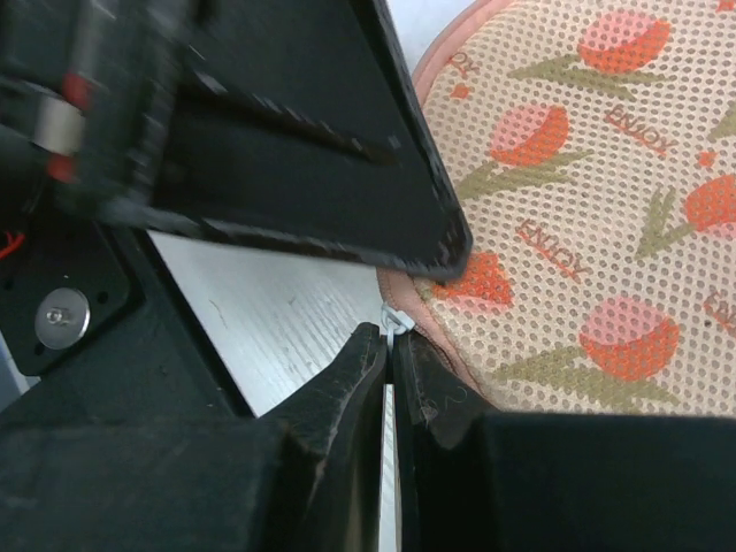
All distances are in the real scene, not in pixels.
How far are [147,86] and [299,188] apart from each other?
1.31 inches

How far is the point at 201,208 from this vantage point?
3.41 inches

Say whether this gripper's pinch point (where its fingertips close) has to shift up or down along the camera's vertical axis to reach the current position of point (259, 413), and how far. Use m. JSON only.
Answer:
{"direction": "down", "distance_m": 0.042}

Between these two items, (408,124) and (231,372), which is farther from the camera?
(231,372)

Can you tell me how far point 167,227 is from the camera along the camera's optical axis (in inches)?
3.22

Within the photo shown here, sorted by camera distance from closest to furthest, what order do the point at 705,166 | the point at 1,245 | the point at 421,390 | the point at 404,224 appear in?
the point at 421,390 → the point at 404,224 → the point at 705,166 → the point at 1,245

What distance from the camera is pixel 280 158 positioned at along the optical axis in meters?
0.097

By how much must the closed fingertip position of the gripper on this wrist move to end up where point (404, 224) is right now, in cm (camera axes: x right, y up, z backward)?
(0.2, 3.0, 3.2)

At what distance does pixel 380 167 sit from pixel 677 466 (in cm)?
8.8

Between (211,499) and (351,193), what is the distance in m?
0.081

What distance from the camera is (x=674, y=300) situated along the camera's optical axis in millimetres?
134

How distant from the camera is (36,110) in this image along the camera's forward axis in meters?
0.091

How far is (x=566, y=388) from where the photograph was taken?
5.37 inches

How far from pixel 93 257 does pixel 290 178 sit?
195mm

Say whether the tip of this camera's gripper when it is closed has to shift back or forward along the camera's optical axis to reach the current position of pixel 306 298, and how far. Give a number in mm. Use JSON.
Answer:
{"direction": "forward", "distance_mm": 78}

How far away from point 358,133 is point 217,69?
0.031 m

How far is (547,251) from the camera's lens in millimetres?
147

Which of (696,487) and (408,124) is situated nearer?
(696,487)

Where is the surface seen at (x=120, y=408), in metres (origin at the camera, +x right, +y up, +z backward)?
(-0.115, -0.062, -0.239)

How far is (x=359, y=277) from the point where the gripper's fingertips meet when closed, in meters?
0.077

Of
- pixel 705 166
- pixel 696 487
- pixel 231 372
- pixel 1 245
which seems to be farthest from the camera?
pixel 1 245

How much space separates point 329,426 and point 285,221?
0.139 ft

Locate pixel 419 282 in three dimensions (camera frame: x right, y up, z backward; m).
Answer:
(0.015, -0.002, -0.144)

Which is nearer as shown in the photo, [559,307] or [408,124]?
[408,124]

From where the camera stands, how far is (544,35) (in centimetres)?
16.3

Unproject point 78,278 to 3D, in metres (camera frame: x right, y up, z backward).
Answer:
(-0.142, -0.001, -0.252)

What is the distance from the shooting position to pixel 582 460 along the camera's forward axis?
3.1 centimetres
